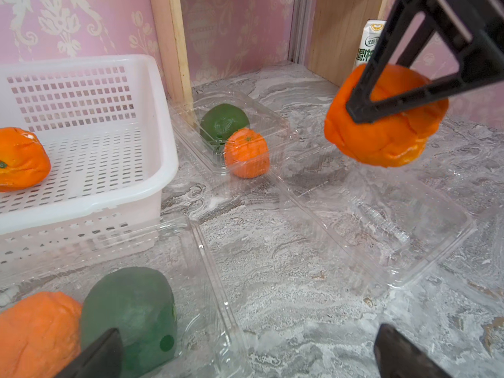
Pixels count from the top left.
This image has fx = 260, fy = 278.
gripper pushed 100 mm where it points... still short of the empty tray near (402, 222)? -> yes
Looking at the image, does the held orange near (386, 138) sit to the right of the end effector? -> yes
How far does the hand have to reach forward to get level with the held orange near (386, 138)? -> 104 mm
The held orange near (386, 138) - up or down from the tool axis in the wrist image? -> up
